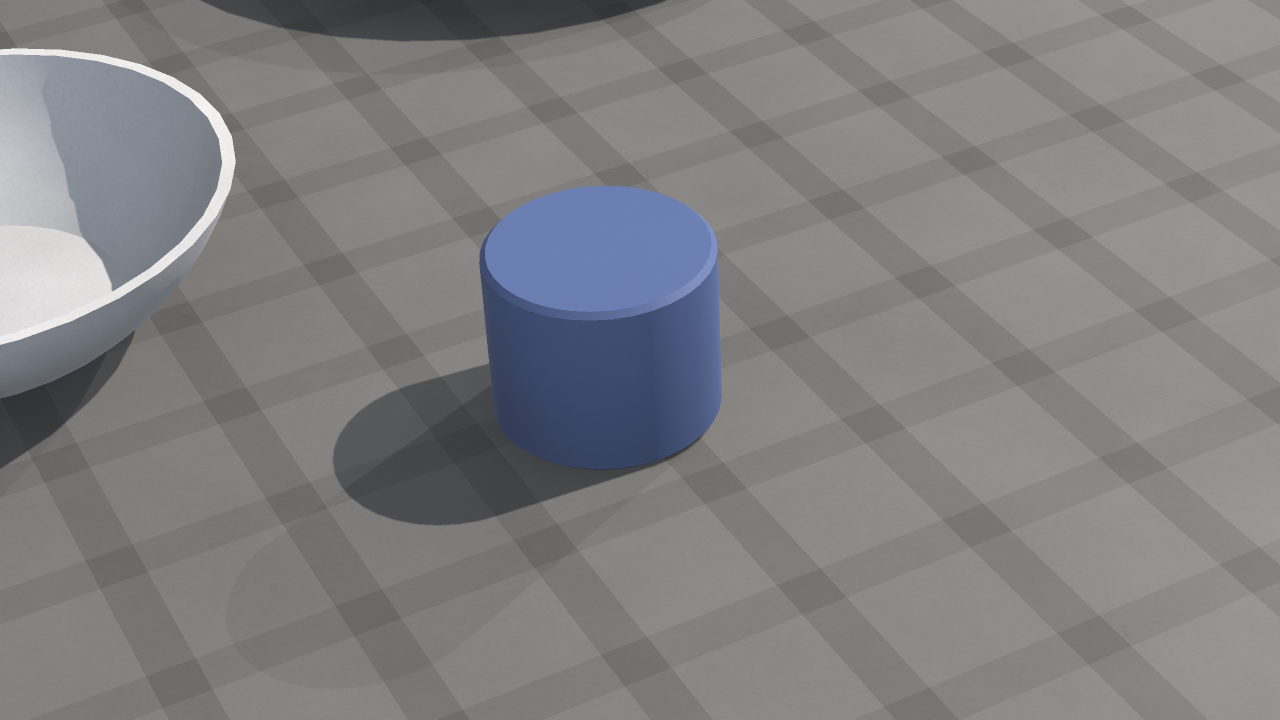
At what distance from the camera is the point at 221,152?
1.739 feet

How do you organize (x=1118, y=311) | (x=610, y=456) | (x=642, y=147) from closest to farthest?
(x=610, y=456)
(x=1118, y=311)
(x=642, y=147)

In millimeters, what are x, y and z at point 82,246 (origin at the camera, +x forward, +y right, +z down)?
(559, -132, -27)

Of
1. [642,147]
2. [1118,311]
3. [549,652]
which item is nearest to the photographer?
[549,652]

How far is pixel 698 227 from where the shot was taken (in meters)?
0.489

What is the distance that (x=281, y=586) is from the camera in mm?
465

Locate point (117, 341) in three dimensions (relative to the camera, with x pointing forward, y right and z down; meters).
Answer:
(0.507, -0.112, -0.004)

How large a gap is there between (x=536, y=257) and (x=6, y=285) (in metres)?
0.142

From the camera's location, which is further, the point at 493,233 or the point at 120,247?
the point at 120,247

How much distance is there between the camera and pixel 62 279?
21.59 inches

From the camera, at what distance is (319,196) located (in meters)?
0.581

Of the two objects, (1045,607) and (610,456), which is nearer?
(1045,607)

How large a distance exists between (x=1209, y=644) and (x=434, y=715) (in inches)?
5.69

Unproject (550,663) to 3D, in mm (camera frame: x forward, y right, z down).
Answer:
(444, -17, 57)

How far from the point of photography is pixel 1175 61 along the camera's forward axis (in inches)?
24.25

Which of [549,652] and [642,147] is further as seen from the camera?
[642,147]

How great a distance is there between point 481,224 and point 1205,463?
7.22 inches

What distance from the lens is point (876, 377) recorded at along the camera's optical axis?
51.1 cm

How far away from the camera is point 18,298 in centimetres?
54.3

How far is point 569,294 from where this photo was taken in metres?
0.471

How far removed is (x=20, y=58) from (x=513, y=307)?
0.171 m

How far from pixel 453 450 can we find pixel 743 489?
63 mm

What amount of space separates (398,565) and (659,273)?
78 millimetres
